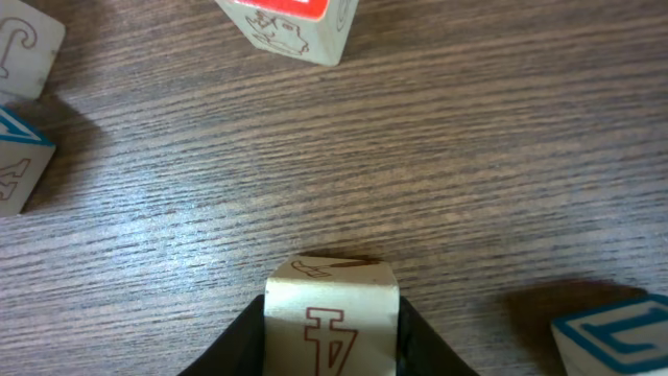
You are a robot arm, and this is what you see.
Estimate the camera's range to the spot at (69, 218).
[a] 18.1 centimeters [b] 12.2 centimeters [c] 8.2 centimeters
[b]
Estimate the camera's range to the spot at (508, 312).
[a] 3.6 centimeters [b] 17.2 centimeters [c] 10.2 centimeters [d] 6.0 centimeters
[c]
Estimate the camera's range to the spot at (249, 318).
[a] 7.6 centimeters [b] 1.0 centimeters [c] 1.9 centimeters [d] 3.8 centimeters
[a]
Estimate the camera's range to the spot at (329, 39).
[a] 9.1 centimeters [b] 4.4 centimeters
[a]
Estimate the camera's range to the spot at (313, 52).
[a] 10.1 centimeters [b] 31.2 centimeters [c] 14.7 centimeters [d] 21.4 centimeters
[a]
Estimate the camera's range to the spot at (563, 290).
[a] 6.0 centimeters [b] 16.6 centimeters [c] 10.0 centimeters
[c]
